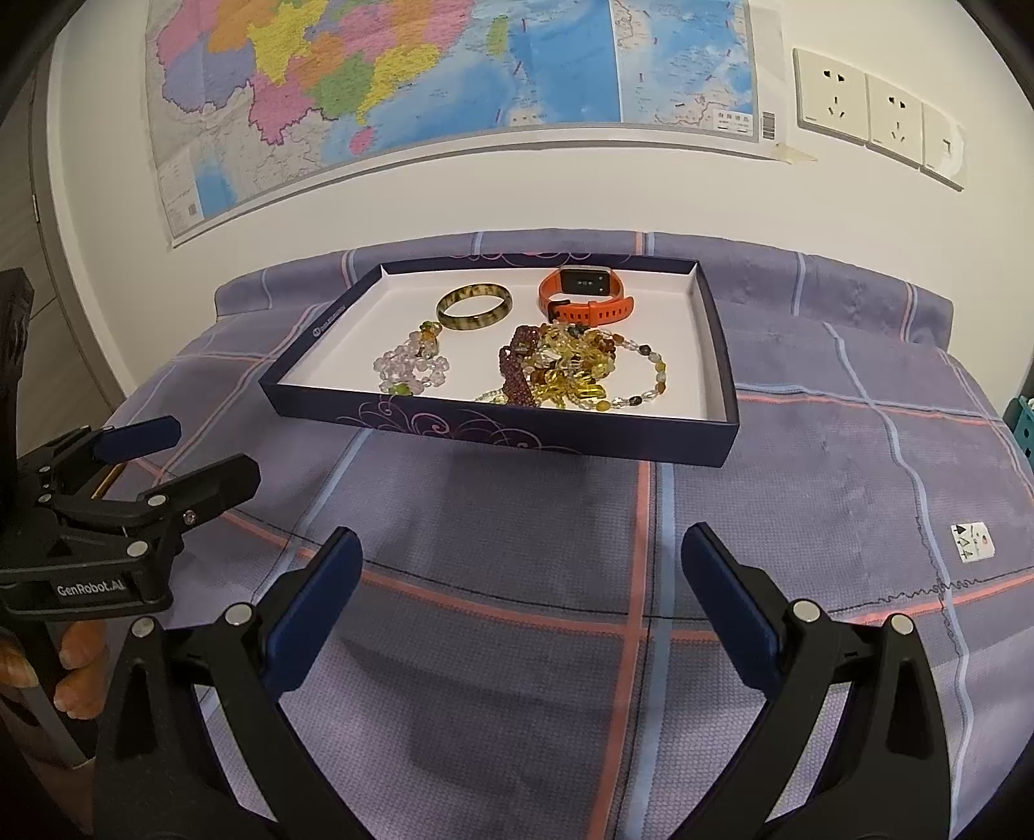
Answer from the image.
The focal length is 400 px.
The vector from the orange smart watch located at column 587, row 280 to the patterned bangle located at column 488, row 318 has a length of 8.7 centimetres.
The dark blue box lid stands 2.5 centimetres high.
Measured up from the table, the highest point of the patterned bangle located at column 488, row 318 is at 1.7 centimetres.
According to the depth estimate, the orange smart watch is 30.4 centimetres from the camera.
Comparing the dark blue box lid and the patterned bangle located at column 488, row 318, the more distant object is the patterned bangle.
